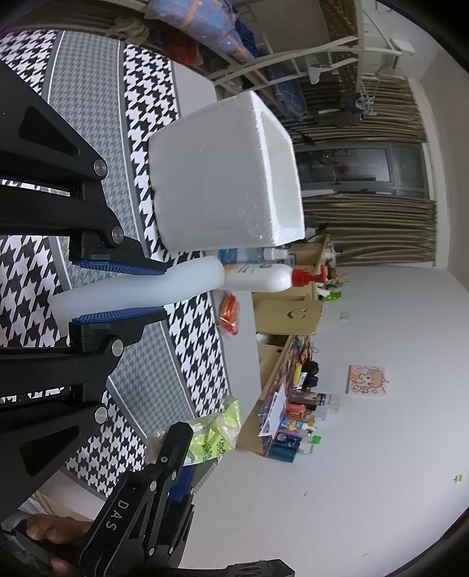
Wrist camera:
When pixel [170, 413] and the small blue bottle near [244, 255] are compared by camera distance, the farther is the small blue bottle near [244, 255].
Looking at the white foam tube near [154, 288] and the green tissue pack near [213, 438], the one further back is the green tissue pack.
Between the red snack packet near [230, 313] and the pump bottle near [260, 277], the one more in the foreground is the pump bottle.
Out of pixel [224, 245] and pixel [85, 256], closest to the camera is pixel [85, 256].
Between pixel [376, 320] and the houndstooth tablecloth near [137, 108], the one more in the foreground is the houndstooth tablecloth near [137, 108].
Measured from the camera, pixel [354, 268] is 3113 millimeters away.
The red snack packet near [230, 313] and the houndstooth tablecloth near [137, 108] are 390 millimeters apart.
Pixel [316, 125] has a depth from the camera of 2518 millimeters.
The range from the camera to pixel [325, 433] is 995 millimeters.
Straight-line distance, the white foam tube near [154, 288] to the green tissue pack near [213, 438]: 127 millimeters.
